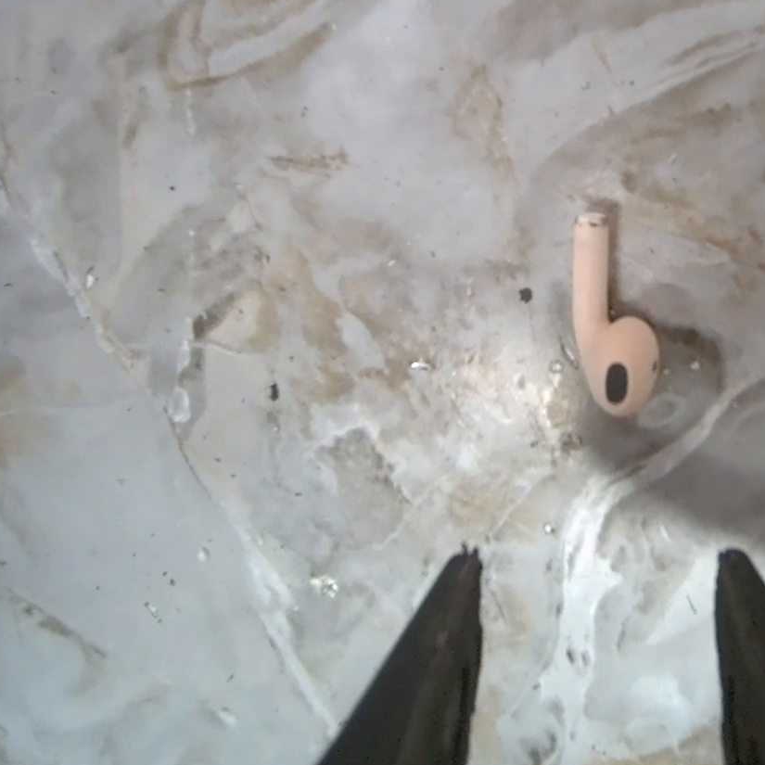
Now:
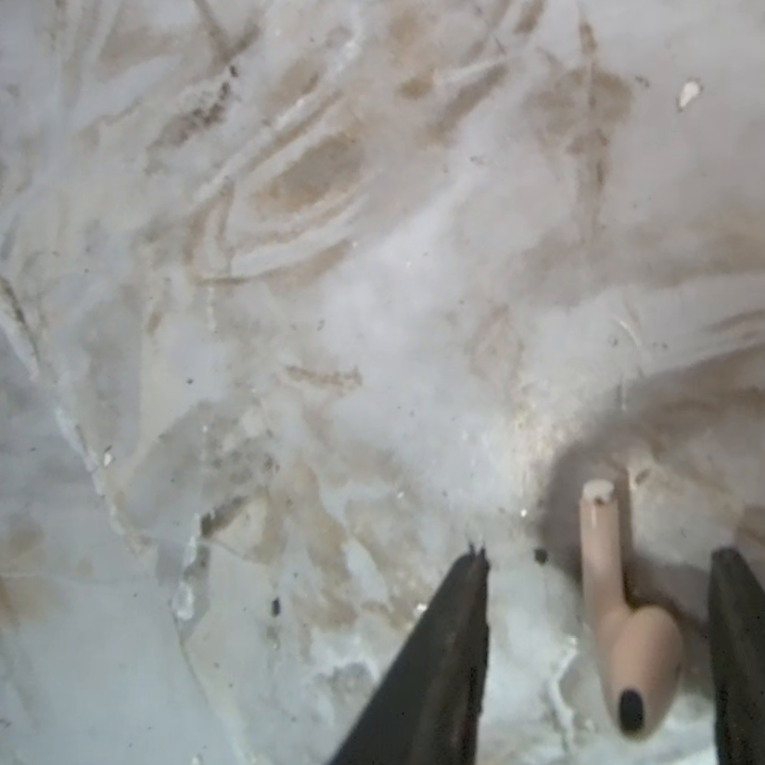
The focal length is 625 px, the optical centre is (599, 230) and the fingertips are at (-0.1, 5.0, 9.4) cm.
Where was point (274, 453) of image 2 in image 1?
[263, 245]
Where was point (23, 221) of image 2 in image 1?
out of view
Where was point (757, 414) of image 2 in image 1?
[714, 132]
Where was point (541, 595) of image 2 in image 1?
[527, 331]
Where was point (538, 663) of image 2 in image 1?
[526, 394]
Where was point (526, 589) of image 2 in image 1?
[513, 329]
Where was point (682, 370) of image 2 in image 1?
[648, 102]
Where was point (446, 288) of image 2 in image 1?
[426, 58]
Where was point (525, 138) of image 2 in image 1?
out of view
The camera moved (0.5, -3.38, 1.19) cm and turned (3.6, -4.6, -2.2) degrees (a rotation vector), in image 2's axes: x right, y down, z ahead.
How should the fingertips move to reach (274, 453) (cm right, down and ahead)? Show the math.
Match in image 1: (263, 245)
Lens distortion: small
Corrected for the turn = (263, 245) rotated by (-3.6, 4.6, 2.2) degrees = (323, 272)
Disparity in y = 272 - 453 = -181 px
Pixels from centre = 272 - 230 = 42 px
Depth = (focal length * move down - pixels from centre * move ahead) / disparity = (625 * (-3.38) - 42 * 1.19) / (-181) = (-2112.5 - 49.98) / (-181) = -2162.48 / (-181) = 11.9 cm
Right of the camera ≈ -6.2 cm
Down from the camera ≈ 4.0 cm
From the fingertips = (right, down, depth) - fingertips = (-6.2, 4.0, 11.9) - (-0.1, 5.0, 9.4) = (-6.1, -1.0, 2.5) cm
If I closed now, would that point be between the fingertips? no
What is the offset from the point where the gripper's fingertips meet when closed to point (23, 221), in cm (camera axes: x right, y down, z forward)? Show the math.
Match in image 1: out of view, so can't triangulate
Depth ≈ 15.0 cm
Right of the camera = (x - centre x) * depth / focal length = (23 - 599) * 15.0 / 625 = -13.8 cm
Down from the camera = (y - centre y) * depth / focal length = (221 - 230) * 15.0 / 625 = -0.2 cm
From the fingertips = (right, down, depth) - fingertips = (-13.8, -0.2, 15.0) - (-0.1, 5.0, 9.4) = (-13.7, -5.2, 5.6) cm
If I closed now, would that point be between the fingertips? no
